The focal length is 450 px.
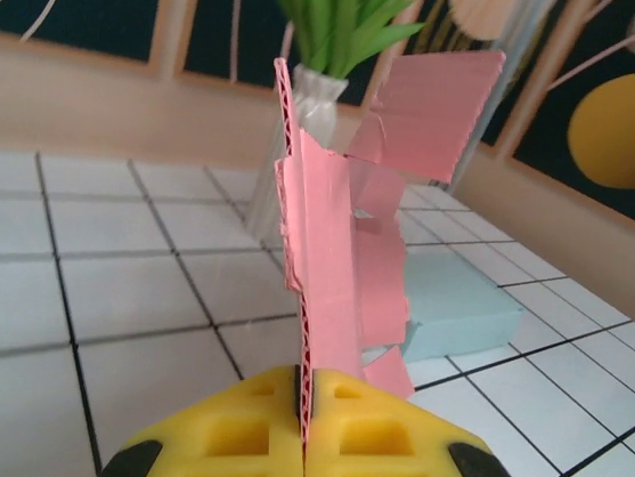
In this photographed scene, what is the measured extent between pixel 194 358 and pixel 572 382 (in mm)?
370

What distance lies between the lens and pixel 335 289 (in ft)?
0.412

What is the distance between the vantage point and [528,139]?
82.5cm

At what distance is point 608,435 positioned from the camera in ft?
1.315

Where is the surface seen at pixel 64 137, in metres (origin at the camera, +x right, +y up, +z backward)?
(-0.306, 0.122, -0.527)

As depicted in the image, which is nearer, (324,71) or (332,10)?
(332,10)

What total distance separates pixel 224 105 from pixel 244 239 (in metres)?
0.235

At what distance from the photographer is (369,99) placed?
29.50 inches

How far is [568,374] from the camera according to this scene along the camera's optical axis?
0.464m

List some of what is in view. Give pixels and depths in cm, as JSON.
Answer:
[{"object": "sheet", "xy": [330, 236], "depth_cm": 12.2}, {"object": "light blue block", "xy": [454, 305], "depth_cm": 41.9}]

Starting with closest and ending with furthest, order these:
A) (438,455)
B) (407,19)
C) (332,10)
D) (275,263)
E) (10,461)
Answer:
(438,455) → (10,461) → (332,10) → (275,263) → (407,19)

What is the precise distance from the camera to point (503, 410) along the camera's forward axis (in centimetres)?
38.1

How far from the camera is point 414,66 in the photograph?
15.2 centimetres

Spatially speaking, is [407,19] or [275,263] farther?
[407,19]

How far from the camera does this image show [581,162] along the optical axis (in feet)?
2.472

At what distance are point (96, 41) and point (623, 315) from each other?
77.1 centimetres

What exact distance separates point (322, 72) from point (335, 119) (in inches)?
1.93

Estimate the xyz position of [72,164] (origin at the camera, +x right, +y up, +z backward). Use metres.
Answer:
(-0.275, 0.082, -0.490)
